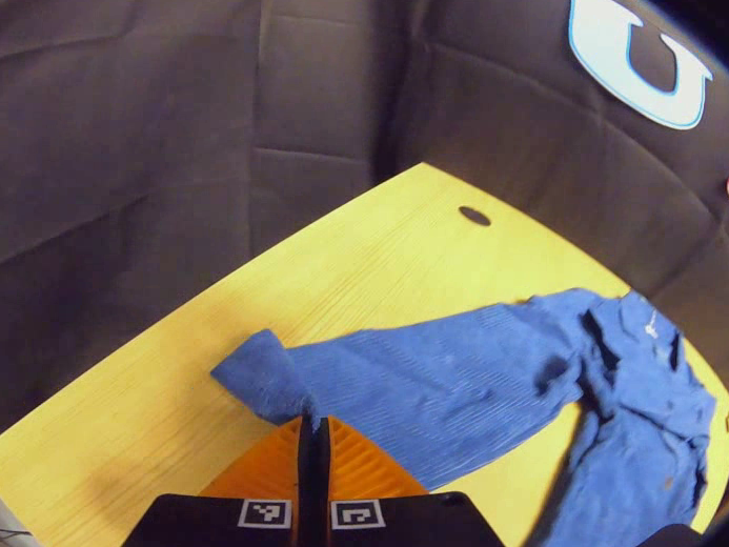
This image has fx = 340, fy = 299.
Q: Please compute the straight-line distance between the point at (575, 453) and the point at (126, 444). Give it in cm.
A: 33.7 cm.
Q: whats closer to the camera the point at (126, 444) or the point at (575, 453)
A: The point at (126, 444).
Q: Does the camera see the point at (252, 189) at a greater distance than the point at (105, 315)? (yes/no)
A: Yes.
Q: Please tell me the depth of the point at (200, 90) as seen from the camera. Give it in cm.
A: 49.3 cm.
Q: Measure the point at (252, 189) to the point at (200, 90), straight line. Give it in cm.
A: 32.0 cm.
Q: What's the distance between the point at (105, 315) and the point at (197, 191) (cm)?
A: 36.1 cm.
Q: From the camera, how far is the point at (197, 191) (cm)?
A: 61.7 cm.
